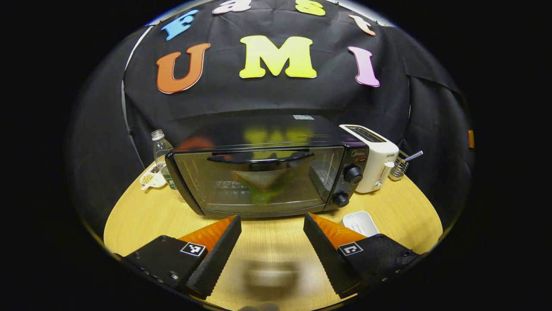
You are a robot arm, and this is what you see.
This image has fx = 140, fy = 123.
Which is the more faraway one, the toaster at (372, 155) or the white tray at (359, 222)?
toaster
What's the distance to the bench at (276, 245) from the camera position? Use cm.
21.5
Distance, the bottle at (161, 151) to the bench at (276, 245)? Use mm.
331
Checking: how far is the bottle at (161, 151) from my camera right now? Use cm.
23.0
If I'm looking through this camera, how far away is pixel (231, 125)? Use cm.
27.0
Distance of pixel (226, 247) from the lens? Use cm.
9.0
